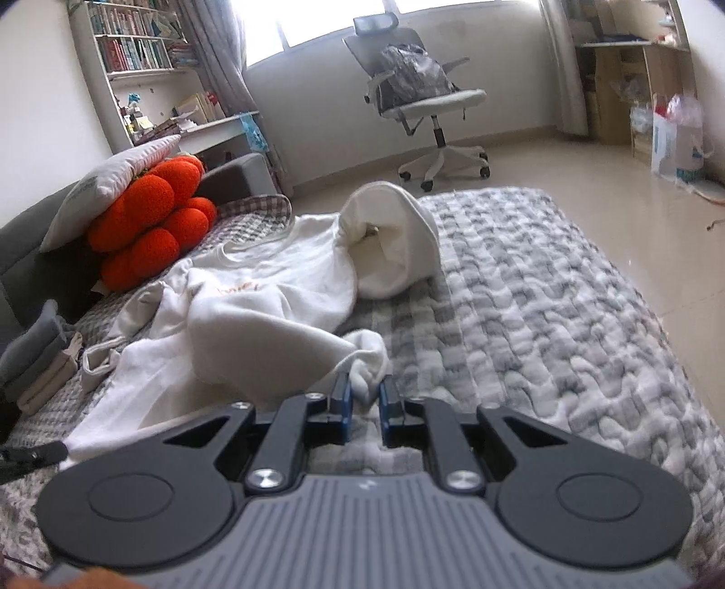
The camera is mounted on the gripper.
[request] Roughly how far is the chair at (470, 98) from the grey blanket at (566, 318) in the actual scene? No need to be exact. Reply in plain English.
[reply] The 3D distance between the chair at (470, 98) and the grey blanket at (566, 318) comes to 1625 mm.
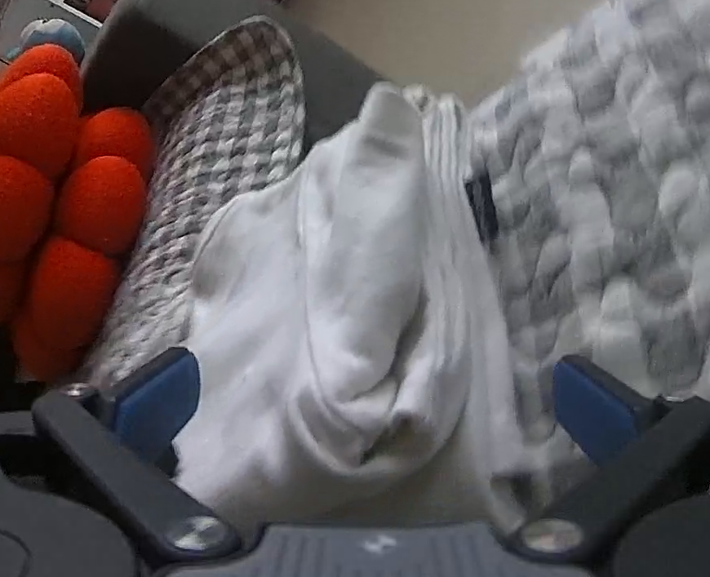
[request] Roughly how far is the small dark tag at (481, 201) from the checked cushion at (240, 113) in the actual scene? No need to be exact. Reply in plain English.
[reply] The 3D distance between the small dark tag at (481, 201) and the checked cushion at (240, 113) comes to 515 mm.
